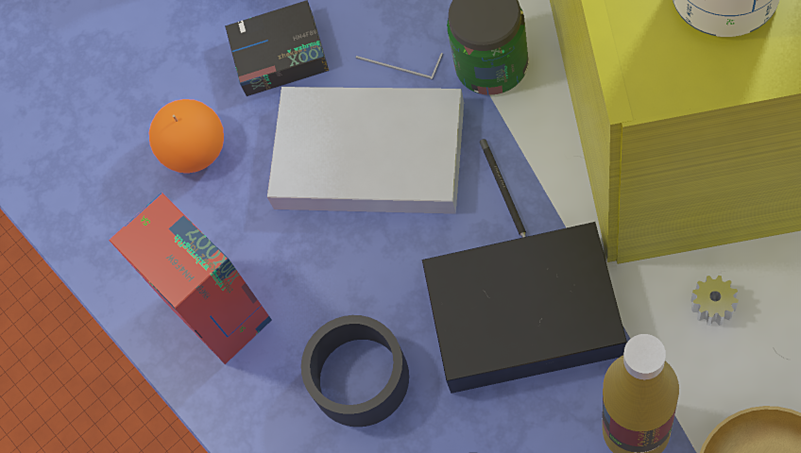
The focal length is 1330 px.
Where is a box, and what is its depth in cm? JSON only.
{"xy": [192, 277], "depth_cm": 111.8}
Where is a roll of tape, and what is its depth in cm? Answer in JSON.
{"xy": [333, 340], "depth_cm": 123.2}
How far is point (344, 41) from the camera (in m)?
1.380
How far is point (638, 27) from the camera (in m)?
1.013
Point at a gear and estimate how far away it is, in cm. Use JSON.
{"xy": [716, 293], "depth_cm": 120.4}
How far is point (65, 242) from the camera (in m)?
1.334
